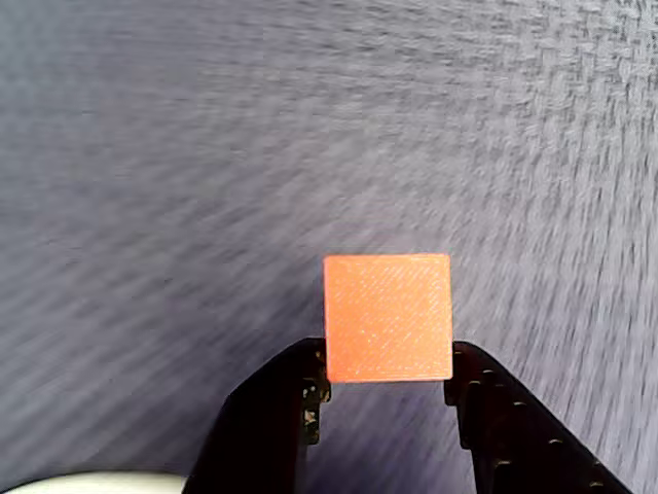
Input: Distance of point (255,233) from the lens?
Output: 0.16 metres
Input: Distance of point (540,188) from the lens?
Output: 0.15 metres
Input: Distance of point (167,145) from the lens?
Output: 0.17 metres
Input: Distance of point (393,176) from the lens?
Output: 0.16 metres
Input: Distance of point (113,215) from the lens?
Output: 0.17 metres
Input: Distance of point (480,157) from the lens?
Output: 0.16 metres
